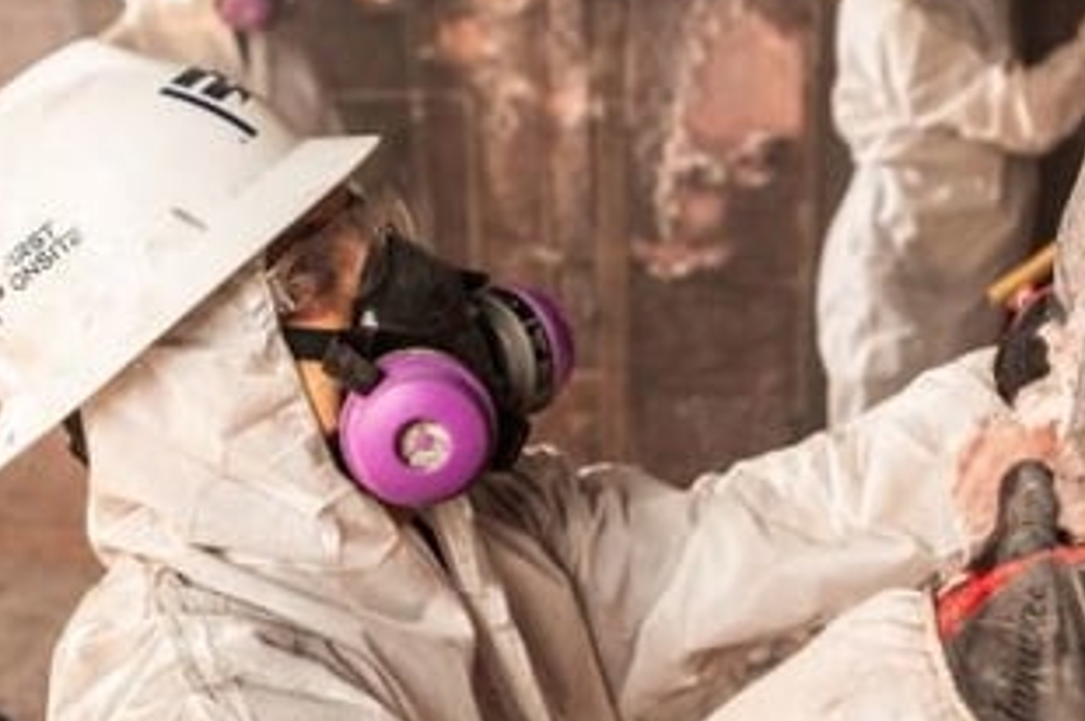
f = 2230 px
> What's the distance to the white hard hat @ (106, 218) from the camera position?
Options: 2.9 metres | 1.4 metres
1.4 metres
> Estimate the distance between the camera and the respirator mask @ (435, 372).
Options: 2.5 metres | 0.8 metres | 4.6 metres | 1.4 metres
1.4 metres
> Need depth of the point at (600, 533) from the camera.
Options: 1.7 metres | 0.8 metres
1.7 metres
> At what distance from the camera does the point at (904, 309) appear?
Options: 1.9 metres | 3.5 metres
3.5 metres
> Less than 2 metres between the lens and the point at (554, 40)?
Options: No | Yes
No
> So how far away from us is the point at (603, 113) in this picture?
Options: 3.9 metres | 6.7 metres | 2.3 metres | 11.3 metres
3.9 metres
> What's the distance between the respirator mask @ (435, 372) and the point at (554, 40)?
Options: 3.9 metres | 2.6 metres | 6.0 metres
2.6 metres
